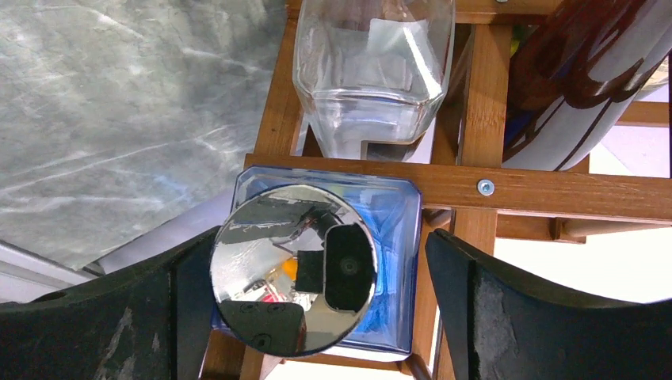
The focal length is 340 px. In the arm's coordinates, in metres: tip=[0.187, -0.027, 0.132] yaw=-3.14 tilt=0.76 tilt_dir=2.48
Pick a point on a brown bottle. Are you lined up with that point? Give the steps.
Brown bottle: at (589, 57)
Where the gripper would land if lowered vertically: (275, 158)
Gap right in the image: about 0.129 m
Gap up in the image: about 0.025 m
Image right, in the arm's axes = (cos(yaw), sin(yaw)) = (cos(-3.14), sin(-3.14)) = (-1.000, -0.002)
Image up, in the arm's axes = (-sin(yaw), cos(yaw)) = (0.002, -1.000)
Move = gap right * image right + gap up * image up = 0.129 * (-1.000, -0.002) + 0.025 * (0.002, -1.000) = (-0.129, -0.025) m
Target = tip + move = (0.187, -0.027) + (-0.129, -0.025) = (0.058, -0.052) m
Length of the move = sqrt((-0.129)^2 + (-0.025)^2) = 0.131 m
Lined up (within 0.02 m)? 0.131 >= 0.02, so no
